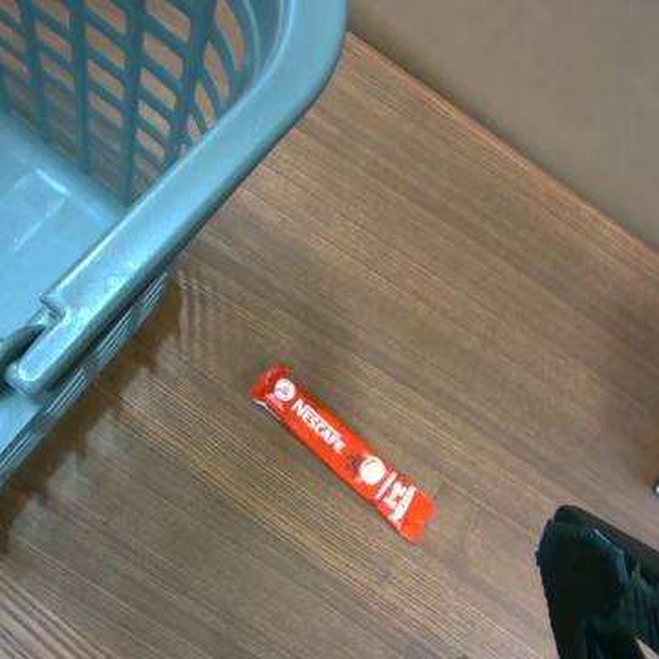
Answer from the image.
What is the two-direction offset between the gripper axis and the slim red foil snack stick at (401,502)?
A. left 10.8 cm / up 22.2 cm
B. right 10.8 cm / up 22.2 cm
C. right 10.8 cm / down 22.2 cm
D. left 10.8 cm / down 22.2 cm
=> C.
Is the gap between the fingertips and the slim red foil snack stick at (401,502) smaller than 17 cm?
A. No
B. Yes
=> A.
